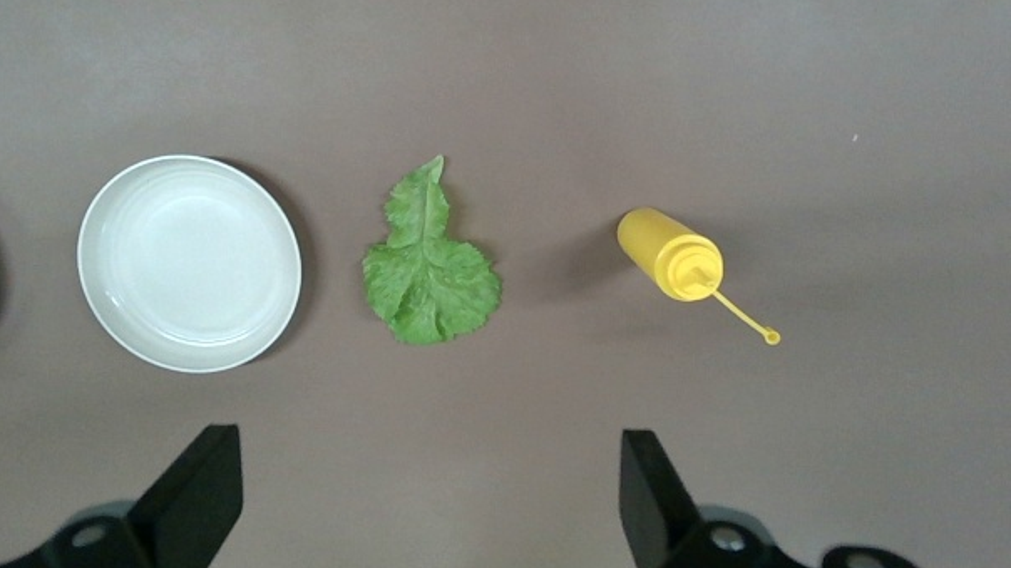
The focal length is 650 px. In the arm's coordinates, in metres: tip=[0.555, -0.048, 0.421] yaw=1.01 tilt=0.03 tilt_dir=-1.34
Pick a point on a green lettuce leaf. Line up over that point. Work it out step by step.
Green lettuce leaf: at (432, 285)
Where the gripper would land: (472, 211)
Error right in the picture ≈ -0.036 m
Error up in the picture ≈ -0.065 m
Picture right, in the arm's axes = (cos(yaw), sin(yaw)) = (cos(1.01), sin(1.01)) = (0.532, 0.847)
Picture up, in the arm's axes = (-sin(yaw), cos(yaw)) = (-0.847, 0.532)
Move = error right × picture right + error up × picture up = -0.036 × (0.532, 0.847) + (-0.065) × (-0.847, 0.532) = (0.036, -0.065) m
Goal = tip + move = (0.555, -0.048) + (0.036, -0.065) = (0.591, -0.113) m
Distance to move = √(0.036² + (-0.065)²) = 0.074 m
Lined up before the move (within 0.02 m)? 0.074 ≥ 0.02, so no
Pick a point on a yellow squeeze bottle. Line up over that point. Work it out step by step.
Yellow squeeze bottle: at (678, 257)
Where the gripper would land: (472, 211)
Error right in the picture ≈ 0.144 m
Error up in the picture ≈ -0.013 m
Picture right, in the arm's axes = (cos(yaw), sin(yaw)) = (cos(1.01), sin(1.01)) = (0.532, 0.847)
Picture up, in the arm's axes = (-sin(yaw), cos(yaw)) = (-0.847, 0.532)
Move = error right × picture right + error up × picture up = 0.144 × (0.532, 0.847) + (-0.013) × (-0.847, 0.532) = (0.088, 0.115) m
Goal = tip + move = (0.555, -0.048) + (0.088, 0.115) = (0.643, 0.067) m
Distance to move = √(0.088² + 0.115²) = 0.145 m
Lined up before the move (within 0.02 m)? 0.145 ≥ 0.02, so no
